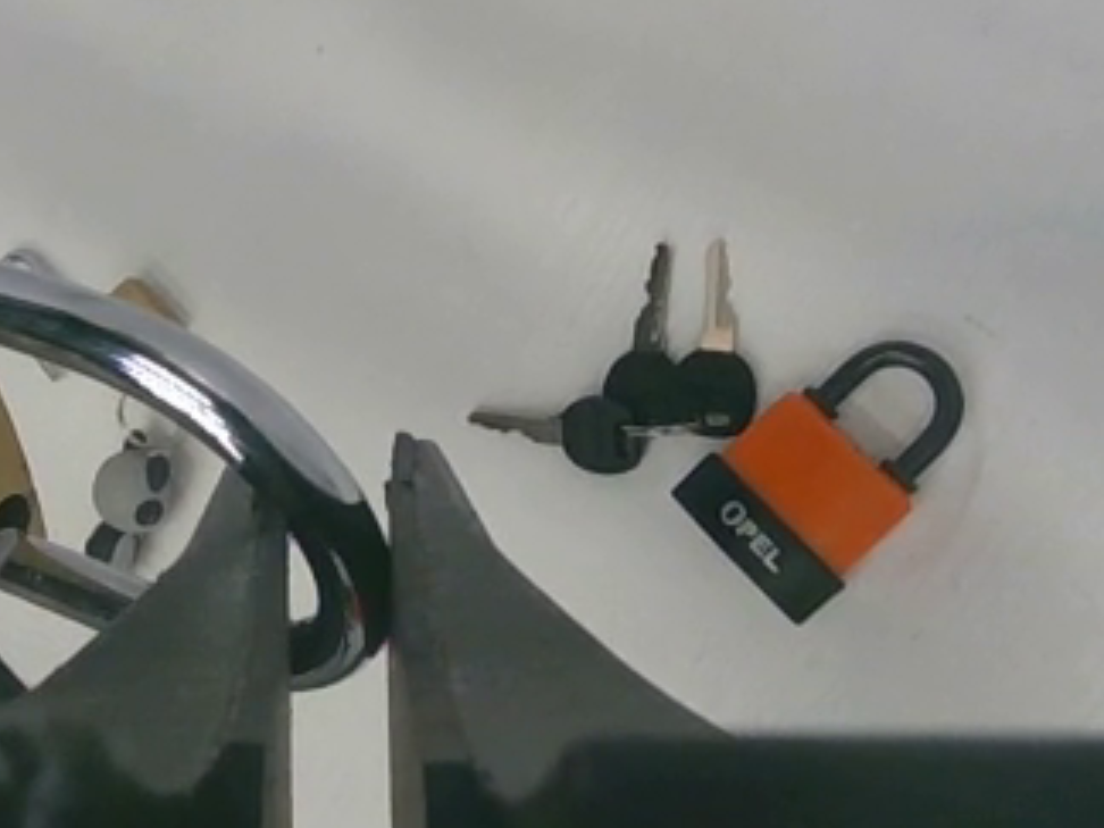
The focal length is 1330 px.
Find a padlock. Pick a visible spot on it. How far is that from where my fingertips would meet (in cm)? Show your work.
Where the fingertips would meet: pixel (345, 467), depth ≈ 14.9 cm
Padlock: pixel (788, 499), depth ≈ 33.1 cm
Forward = object depth − fingertip depth = 33.1 − 14.9 = 18.2 cm
Right of the fingertips ≈ 10.9 cm
Down from the fingertips ≈ 3.0 cm
Distance = √(forward² + right² + down²) = √(18.2² + 10.9² + 3.0²) = 21.4 cm
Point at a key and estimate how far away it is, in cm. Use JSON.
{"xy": [713, 369], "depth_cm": 35.8}
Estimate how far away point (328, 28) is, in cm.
43.6
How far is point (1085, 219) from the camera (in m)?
0.33
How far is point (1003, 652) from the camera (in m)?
0.32
